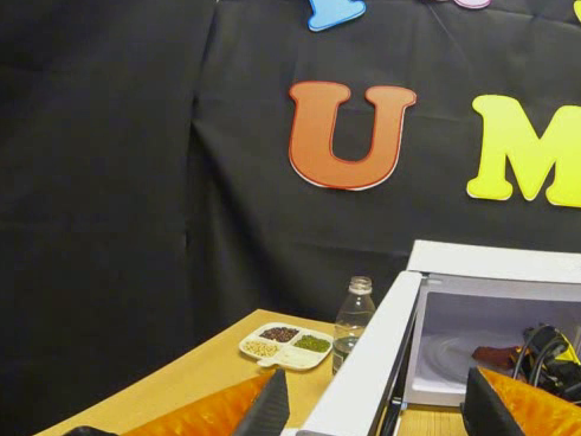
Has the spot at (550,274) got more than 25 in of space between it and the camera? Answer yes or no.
No
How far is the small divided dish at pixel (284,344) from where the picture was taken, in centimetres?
65.1 cm
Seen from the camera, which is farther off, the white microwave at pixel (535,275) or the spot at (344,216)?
The spot at (344,216)
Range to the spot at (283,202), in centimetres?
89.7 cm
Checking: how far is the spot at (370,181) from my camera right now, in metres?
0.843 m
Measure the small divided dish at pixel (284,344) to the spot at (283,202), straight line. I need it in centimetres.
38.6 cm
